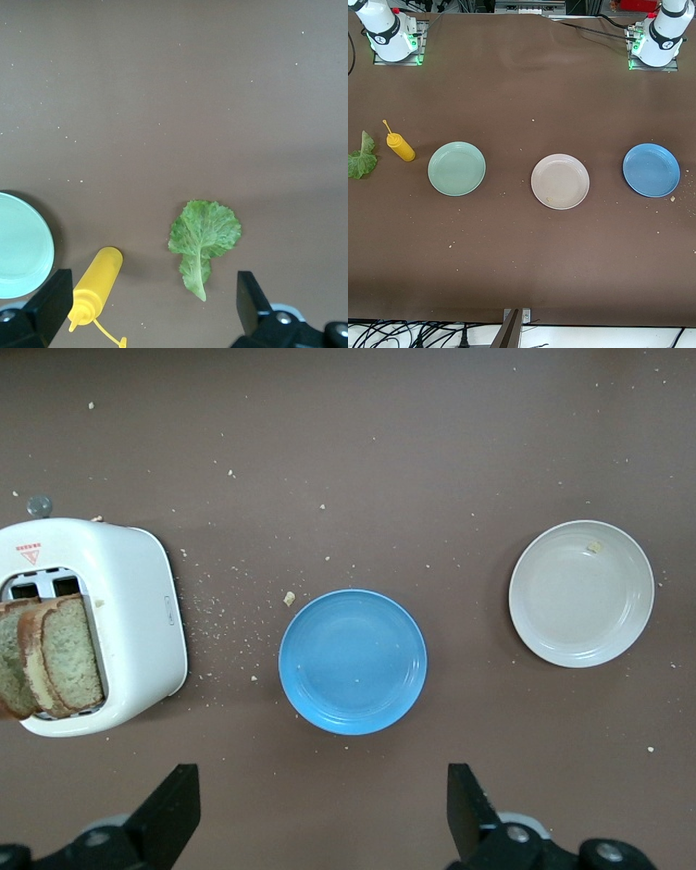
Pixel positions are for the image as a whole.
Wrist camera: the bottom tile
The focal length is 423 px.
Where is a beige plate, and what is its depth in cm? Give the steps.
Position in the image: (582, 594)
Endpoints: (528, 646), (634, 541)
Size in the image = √((634 − 528)² + (646 − 541)²) = 149 px
Actual size ≈ 19.5 cm
Depth = focal length × actual size / size in the image = 423 × 19.5 / 149 = 55.4 cm
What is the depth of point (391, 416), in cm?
55.6
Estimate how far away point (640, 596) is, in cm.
56.0
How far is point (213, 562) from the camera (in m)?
0.570
